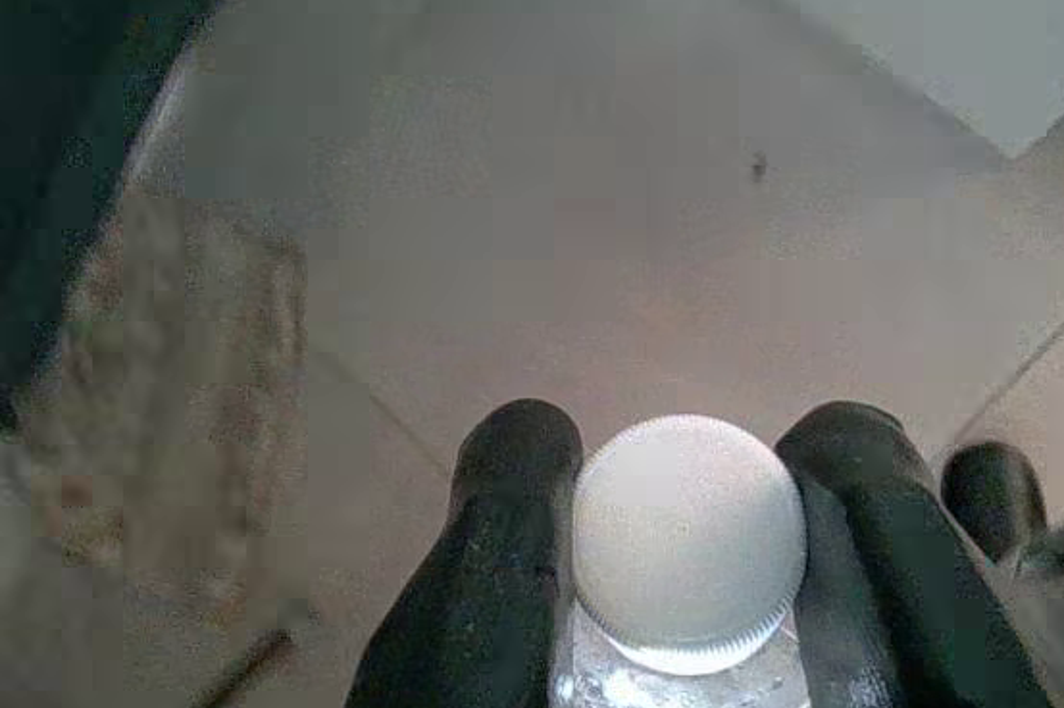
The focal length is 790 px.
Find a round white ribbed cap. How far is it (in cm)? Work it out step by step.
Position in the image: (685, 505)
Endpoints: (689, 416), (689, 674)
Apparent size = 674 - 416 = 258 px
Actual size ~ 2.9 cm
Depth = focal length * actual size / apparent size = 790 * 2.9 / 258 = 8.9 cm
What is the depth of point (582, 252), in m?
0.657
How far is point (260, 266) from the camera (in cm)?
78.1
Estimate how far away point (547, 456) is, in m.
0.090
